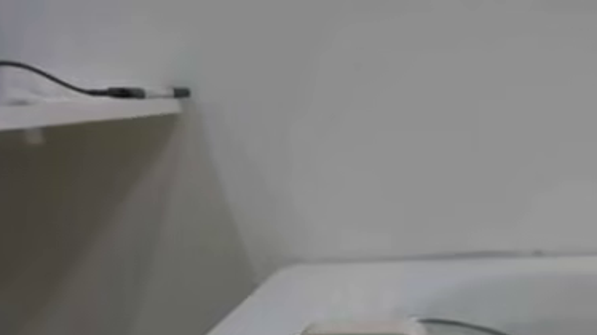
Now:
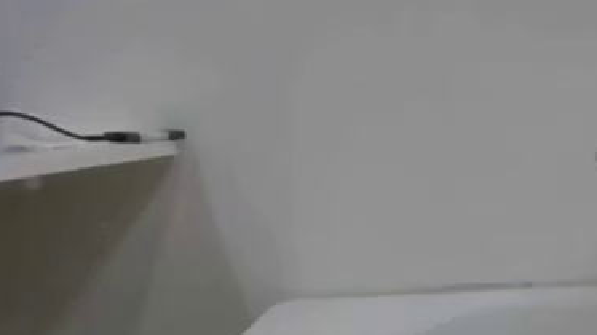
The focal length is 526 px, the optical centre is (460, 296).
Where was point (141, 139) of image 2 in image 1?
[145, 95]
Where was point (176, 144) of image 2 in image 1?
[181, 102]
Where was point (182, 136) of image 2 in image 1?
[187, 94]
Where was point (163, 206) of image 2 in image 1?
[168, 167]
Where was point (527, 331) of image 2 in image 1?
[536, 297]
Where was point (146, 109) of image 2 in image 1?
[149, 65]
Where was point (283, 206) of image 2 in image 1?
[289, 168]
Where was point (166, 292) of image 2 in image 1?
[172, 255]
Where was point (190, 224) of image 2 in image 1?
[196, 185]
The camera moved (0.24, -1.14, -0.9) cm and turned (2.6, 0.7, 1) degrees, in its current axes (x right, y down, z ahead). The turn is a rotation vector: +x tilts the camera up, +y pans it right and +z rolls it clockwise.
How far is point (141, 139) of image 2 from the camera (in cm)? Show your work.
In image 1: (145, 95)
Lens distortion: small
Corrected for the turn = (145, 95) rotated by (-2.6, -0.7, -1) degrees = (138, 126)
Parallax in y = 126 - 139 = -13 px
Pixels from centre = 126 - 296 = -170 px
Depth = (focal length * move down - pixels from centre * move ahead) / parallax = (526 * (-1.14) - (-170) * (-0.9)) / (-13) = (-599.64 - 153) / (-13) = -752.64 / (-13) = 57.9 cm
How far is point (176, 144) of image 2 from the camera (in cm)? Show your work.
In image 1: (181, 102)
Lens distortion: small
Corrected for the turn = (181, 102) rotated by (-2.6, -0.7, -1) degrees = (174, 132)
Parallax in y = 132 - 144 = -12 px
Pixels from centre = 132 - 296 = -164 px
Depth = (focal length * move down - pixels from centre * move ahead) / parallax = (526 * (-1.14) - (-164) * (-0.9)) / (-12) = (-599.64 - 147.6) / (-12) = -747.24 / (-12) = 62.3 cm
